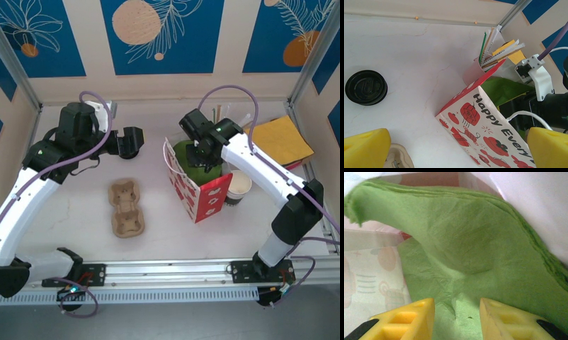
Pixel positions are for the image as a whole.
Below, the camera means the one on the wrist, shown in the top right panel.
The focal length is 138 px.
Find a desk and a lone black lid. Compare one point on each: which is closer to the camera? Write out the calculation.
Desk: pixel (414, 45), depth ≈ 51.2 cm
Lone black lid: pixel (366, 87), depth ≈ 35.7 cm
Comparison: 35.7 < 51.2
Closer: lone black lid
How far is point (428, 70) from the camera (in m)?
0.495
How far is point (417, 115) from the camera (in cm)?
41.4
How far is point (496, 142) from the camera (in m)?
0.265
